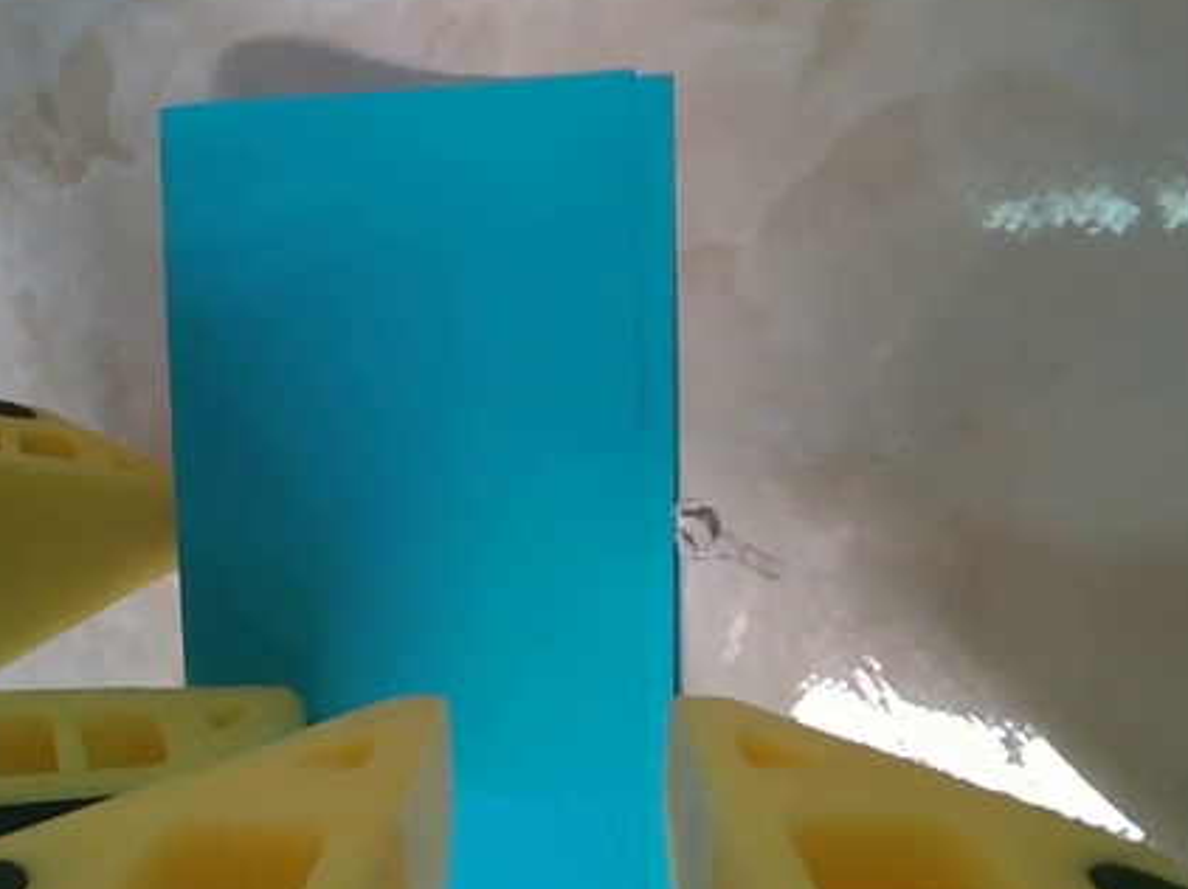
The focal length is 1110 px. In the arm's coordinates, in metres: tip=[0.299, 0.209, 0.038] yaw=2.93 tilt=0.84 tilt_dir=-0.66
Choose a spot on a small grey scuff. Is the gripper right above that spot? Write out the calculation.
Small grey scuff: pixel (702, 535)
Going straight down, the gripper lands at: (764, 647)
Error right in the picture ~ -0.008 m
Error up in the picture ~ 0.010 m
Picture right, in the arm's axes = (cos(yaw), sin(yaw)) = (cos(2.93), sin(2.93)) = (-0.978, 0.210)
Picture up, in the arm's axes = (-sin(yaw), cos(yaw)) = (-0.210, -0.978)
Move = error right * picture right + error up * picture up = -0.008 * (-0.978, 0.210) + 0.010 * (-0.210, -0.978) = (0.006, -0.011) m
New position = tip + move = (0.299, 0.209) + (0.006, -0.011) = (0.305, 0.198) m
Length of the move = sqrt(0.006**2 + (-0.011)**2) = 0.013 m
Lined up (within 0.02 m)? 0.013 < 0.02, so yes
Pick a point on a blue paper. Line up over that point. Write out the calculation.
Blue paper: pixel (426, 437)
Going straight down, the gripper lands at: (764, 647)
Error right in the picture ~ -0.043 m
Error up in the picture ~ 0.017 m
Picture right, in the arm's axes = (cos(yaw), sin(yaw)) = (cos(2.93), sin(2.93)) = (-0.978, 0.210)
Picture up, in the arm's axes = (-sin(yaw), cos(yaw)) = (-0.210, -0.978)
Move = error right * picture right + error up * picture up = -0.043 * (-0.978, 0.210) + 0.017 * (-0.210, -0.978) = (0.038, -0.026) m
New position = tip + move = (0.299, 0.209) + (0.038, -0.026) = (0.337, 0.183) m
Length of the move = sqrt(0.038**2 + (-0.026)**2) = 0.046 m
Lined up already (within 0.02 m)? 0.046 >= 0.02, so no
